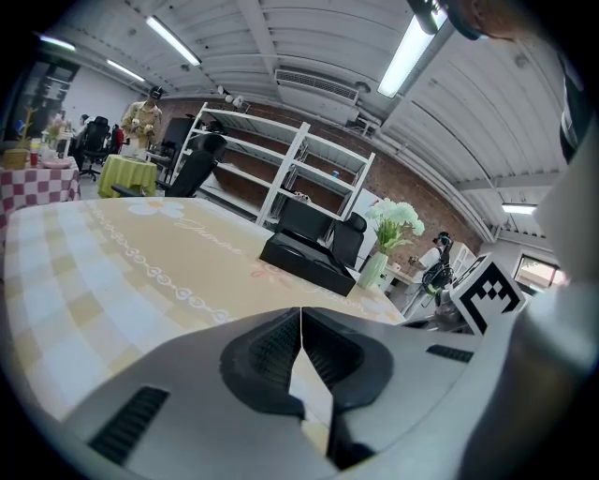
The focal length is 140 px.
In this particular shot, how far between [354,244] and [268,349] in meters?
1.684

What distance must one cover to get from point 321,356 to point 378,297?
1.347 ft

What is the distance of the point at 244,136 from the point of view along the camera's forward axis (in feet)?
7.348

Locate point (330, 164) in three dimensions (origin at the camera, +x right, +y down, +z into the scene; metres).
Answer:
(0.539, -1.251, 2.182)

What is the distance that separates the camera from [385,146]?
5.965ft

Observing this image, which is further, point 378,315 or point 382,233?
point 382,233

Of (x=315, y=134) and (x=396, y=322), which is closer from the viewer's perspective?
(x=396, y=322)

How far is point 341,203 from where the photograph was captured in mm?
2253

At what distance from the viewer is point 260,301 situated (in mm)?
182

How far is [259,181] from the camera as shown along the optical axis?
71.18 inches

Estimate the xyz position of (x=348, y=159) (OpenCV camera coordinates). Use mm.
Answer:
(700, -1112, 1774)

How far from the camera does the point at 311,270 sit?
0.973 feet

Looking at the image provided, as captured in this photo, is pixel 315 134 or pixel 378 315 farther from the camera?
pixel 315 134

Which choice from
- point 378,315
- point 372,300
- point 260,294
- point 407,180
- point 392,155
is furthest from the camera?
point 407,180

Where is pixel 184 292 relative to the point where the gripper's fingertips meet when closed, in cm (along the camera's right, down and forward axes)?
(-13.8, 0.7, 2.0)

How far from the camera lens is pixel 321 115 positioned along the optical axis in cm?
196.1

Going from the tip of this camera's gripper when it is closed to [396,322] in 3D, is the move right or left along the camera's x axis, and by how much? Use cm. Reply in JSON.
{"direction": "right", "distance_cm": 24.0}

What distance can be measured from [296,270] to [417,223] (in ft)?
1.196

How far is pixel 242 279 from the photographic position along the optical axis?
8.13 inches

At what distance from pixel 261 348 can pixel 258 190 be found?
2577mm

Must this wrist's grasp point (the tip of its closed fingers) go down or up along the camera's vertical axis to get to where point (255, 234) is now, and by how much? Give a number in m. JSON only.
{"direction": "up", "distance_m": 0.066}

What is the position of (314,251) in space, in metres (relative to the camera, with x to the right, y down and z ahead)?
(0.060, 0.050, 0.552)

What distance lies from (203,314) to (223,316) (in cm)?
2.1

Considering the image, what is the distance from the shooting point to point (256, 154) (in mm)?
2136

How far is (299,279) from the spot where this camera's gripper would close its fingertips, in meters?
0.184

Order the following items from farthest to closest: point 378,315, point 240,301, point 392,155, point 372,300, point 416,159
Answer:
point 392,155
point 416,159
point 372,300
point 378,315
point 240,301

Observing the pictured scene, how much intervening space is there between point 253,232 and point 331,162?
2.238 meters
